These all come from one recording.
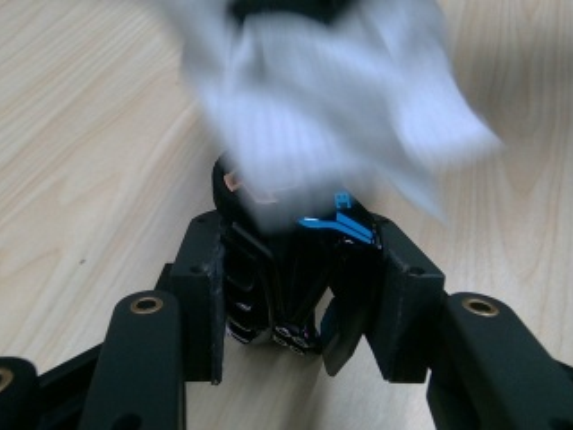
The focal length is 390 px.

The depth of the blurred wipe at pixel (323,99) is 7.5 cm.
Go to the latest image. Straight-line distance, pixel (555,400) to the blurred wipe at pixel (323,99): 5.7 cm.
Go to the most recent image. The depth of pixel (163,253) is 14.7 cm.
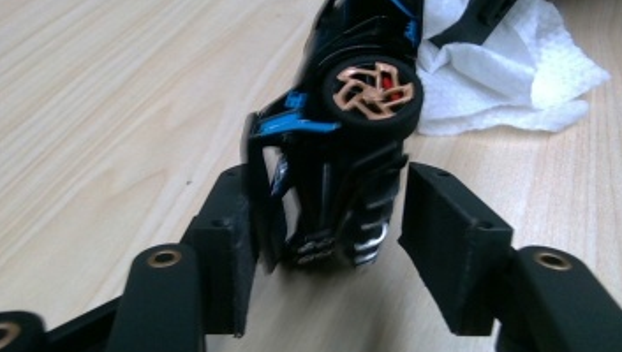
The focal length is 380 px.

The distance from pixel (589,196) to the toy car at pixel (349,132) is 11.1 cm.
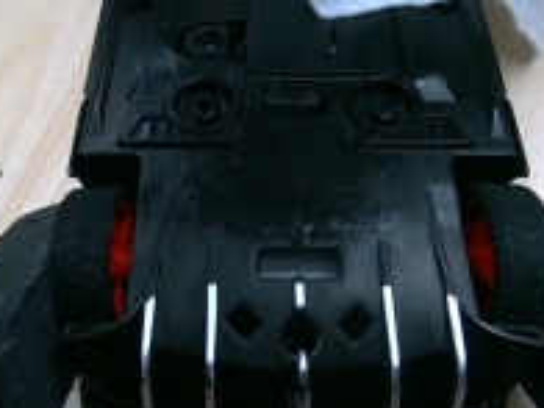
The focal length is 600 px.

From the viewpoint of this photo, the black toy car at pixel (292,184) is 7.6 cm away.
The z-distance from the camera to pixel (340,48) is 8.9 cm.
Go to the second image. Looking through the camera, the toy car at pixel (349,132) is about 7.6 cm away.
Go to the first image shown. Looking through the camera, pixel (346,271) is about 8.9 cm away.
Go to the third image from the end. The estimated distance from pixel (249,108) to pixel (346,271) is 4.2 cm.
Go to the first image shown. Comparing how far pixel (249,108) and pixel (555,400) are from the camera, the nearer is pixel (555,400).
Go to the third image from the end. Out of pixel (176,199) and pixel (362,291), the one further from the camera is pixel (176,199).
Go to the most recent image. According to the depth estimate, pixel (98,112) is 8.2 cm from the camera.
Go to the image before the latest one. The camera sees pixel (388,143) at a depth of 7.7 cm.
